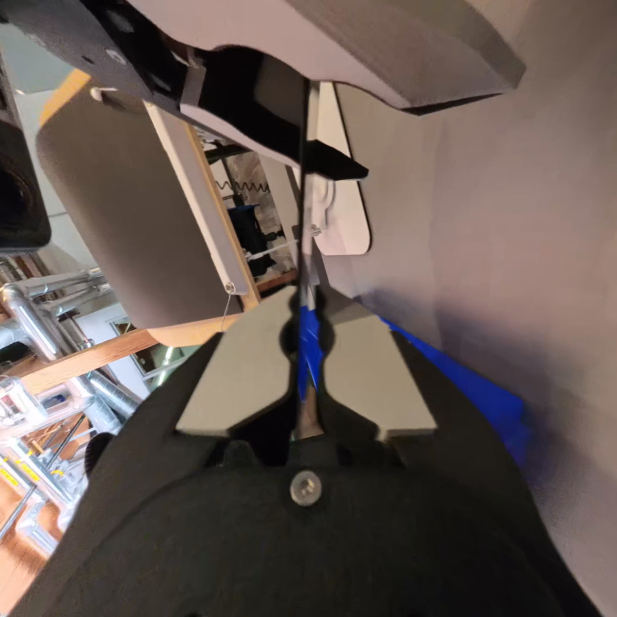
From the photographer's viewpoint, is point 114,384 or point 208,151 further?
point 114,384

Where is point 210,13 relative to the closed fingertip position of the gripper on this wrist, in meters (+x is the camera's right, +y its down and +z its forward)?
(-0.023, -0.058, -0.082)

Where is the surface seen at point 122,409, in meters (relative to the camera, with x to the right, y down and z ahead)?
(-2.363, 1.289, 3.290)

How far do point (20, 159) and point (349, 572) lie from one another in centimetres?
15.9

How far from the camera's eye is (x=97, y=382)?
3.11m

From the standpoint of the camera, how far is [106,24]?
0.07 m

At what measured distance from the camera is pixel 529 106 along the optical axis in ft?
0.47

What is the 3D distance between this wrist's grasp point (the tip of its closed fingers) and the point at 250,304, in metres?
0.19

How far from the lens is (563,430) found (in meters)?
0.20

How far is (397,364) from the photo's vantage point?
3.15 inches

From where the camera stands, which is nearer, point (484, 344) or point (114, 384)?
point (484, 344)

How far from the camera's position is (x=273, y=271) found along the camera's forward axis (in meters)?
4.12

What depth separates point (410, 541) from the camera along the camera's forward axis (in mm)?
43

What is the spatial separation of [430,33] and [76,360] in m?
3.14

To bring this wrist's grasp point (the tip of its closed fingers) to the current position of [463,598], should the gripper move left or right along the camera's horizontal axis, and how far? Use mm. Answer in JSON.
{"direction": "right", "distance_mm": 22}

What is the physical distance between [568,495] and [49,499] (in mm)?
3748

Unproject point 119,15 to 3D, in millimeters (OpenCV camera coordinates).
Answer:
(-54, -84, 74)

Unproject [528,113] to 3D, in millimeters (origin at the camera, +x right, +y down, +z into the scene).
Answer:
(122, -108, 143)

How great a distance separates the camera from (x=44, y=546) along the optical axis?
221.7cm

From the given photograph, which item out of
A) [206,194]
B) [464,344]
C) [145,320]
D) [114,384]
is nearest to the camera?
[464,344]

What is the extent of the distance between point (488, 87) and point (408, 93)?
0.02 meters

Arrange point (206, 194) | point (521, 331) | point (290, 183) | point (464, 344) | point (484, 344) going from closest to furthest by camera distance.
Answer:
1. point (521, 331)
2. point (484, 344)
3. point (464, 344)
4. point (206, 194)
5. point (290, 183)

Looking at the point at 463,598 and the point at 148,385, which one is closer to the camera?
the point at 463,598

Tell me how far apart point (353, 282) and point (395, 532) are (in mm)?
374

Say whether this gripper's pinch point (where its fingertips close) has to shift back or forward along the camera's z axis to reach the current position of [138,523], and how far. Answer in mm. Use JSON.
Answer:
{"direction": "back", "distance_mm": 98}

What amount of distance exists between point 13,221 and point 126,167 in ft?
0.88

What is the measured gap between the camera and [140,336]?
2483 millimetres
